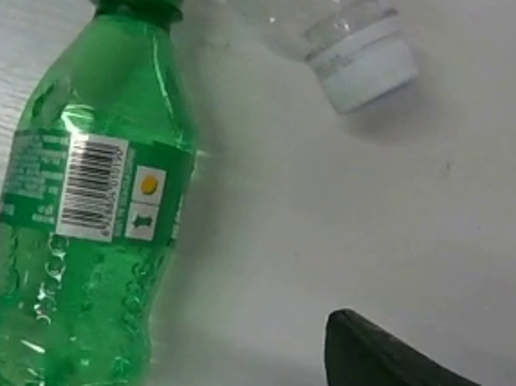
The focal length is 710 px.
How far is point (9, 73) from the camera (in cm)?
27.0
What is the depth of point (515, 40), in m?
0.256
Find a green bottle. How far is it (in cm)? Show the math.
Position in the image: (103, 152)
Opposite edges: (8, 170), (179, 210)
Size in the image = √((179 − 8)² + (210 − 170)²) = 176 px
Actual size ≈ 5.5 cm
Depth = focal length × actual size / size in the image = 710 × 5.5 / 176 = 22.2 cm
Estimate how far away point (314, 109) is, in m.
0.262
